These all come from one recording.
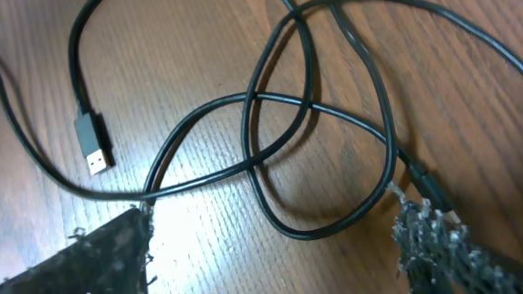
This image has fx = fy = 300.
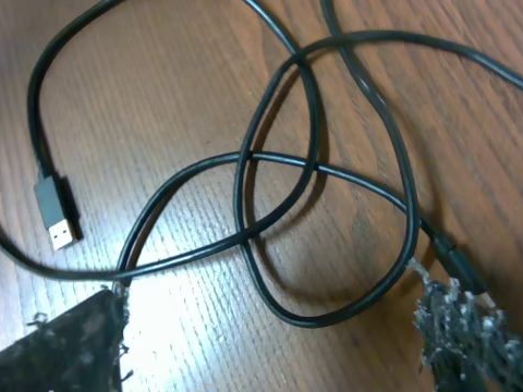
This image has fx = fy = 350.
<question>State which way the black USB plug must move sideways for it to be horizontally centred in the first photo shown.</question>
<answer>right</answer>
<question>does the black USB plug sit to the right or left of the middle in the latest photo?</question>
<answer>left</answer>
